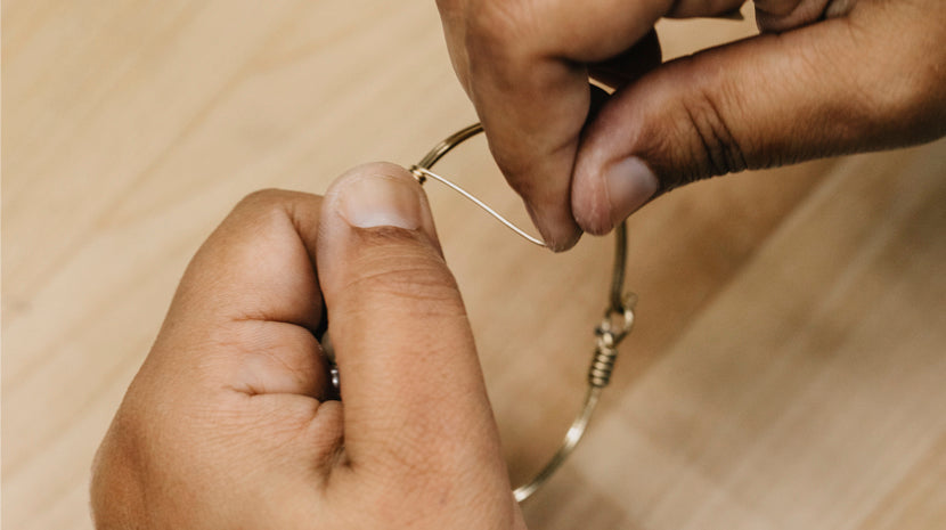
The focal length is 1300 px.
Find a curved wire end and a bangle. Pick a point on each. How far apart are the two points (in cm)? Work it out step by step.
Curved wire end: at (473, 200), depth ≈ 22.6 cm
Bangle: at (602, 332), depth ≈ 23.9 cm
Gap across the image ≈ 3.4 cm
Depth gap = 23.9 − 22.6 = 1.3 cm
Total distance = √(gap across the image² + depth gap²) = √(3.4² + 1.3²) = 3.6 cm
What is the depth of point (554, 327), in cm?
24.9
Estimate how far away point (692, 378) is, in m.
0.24
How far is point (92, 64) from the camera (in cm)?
26.5
